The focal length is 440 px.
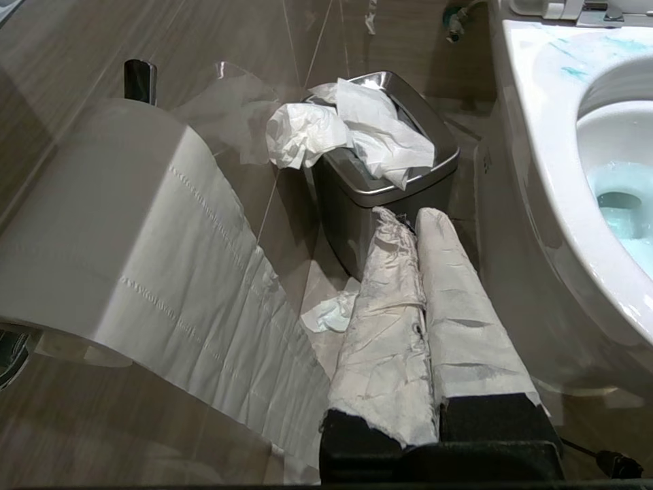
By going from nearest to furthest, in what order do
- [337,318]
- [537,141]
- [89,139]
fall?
[89,139] < [537,141] < [337,318]

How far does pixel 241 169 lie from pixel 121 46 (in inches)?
8.47

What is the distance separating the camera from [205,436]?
496mm

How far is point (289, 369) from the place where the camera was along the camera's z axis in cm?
38.7

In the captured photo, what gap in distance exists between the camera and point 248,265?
0.28m

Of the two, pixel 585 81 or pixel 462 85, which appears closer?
pixel 585 81

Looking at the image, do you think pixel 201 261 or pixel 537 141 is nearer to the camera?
pixel 201 261

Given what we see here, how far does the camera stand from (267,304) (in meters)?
0.32

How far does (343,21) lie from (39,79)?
2.778 ft

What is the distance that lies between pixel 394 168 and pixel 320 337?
35.0 cm

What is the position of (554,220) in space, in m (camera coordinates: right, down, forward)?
(0.213, -0.023, 0.394)

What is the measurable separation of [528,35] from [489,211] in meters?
0.34

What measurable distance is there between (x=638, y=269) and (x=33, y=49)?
1.457 feet

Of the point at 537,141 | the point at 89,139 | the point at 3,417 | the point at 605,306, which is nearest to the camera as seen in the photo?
the point at 89,139

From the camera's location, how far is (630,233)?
1.935 ft

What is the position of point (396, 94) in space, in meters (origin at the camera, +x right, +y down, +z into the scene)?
(0.108, -0.231, 0.678)

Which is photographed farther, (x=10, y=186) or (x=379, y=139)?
(x=379, y=139)

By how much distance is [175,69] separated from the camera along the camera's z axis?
14.07 inches

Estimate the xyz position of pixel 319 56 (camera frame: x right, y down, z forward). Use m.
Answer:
(-0.011, -0.339, 0.809)

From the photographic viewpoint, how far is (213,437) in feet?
1.70

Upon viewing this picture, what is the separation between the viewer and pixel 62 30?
0.828 ft

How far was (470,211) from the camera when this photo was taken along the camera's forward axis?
3.034ft
